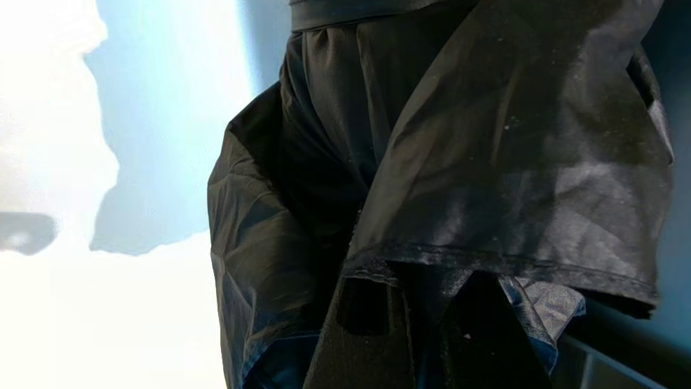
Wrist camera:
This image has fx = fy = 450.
Of the spot at x=156, y=254 and the spot at x=5, y=57, the more remote from the camera is the spot at x=156, y=254.
Relative to the camera, the spot at x=11, y=258 sits at a depth of 0.298 m.
The depth of the spot at x=165, y=12 is 0.306 m.
